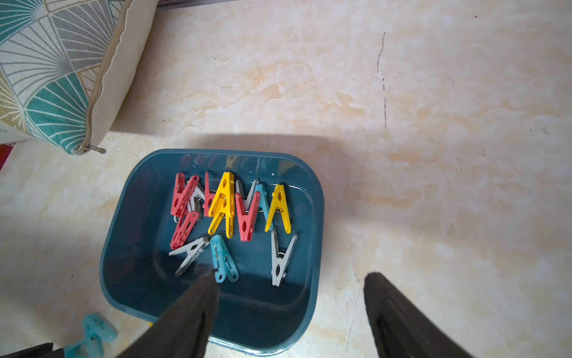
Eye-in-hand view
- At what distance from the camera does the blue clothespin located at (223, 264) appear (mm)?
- 237 mm
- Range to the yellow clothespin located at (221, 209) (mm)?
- 254 mm
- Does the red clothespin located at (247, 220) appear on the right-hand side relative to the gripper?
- No
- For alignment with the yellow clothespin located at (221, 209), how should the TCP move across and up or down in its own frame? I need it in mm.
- 85 mm left, then 60 mm down
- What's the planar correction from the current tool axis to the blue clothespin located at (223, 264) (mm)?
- 76 mm left, then 105 mm down
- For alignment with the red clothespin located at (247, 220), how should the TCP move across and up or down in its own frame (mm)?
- 47 mm left, then 59 mm down
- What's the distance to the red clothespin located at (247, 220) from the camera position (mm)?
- 234 mm
